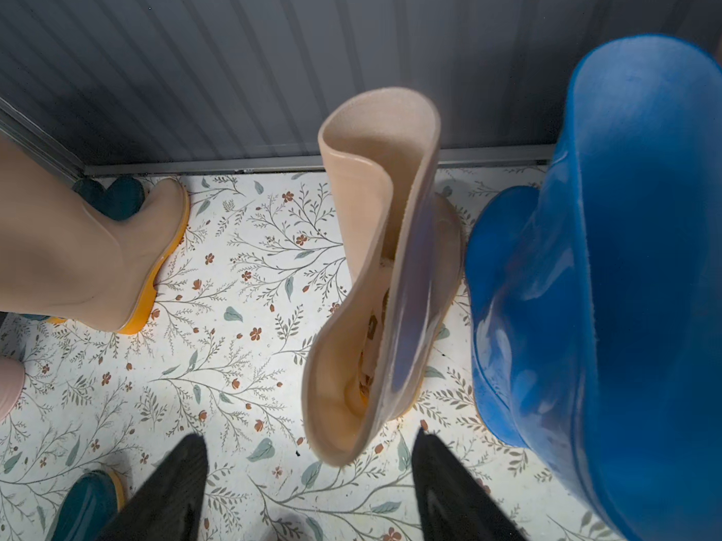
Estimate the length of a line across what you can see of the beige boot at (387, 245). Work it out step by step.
Real size ≈ 14.2 cm
Endpoints: (375, 435), (397, 88)
Apparent size = √((397 - 375)² + (435 - 88)²) = 348 px
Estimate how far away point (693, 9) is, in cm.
28.9
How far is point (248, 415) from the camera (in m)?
0.405
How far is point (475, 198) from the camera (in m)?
0.423
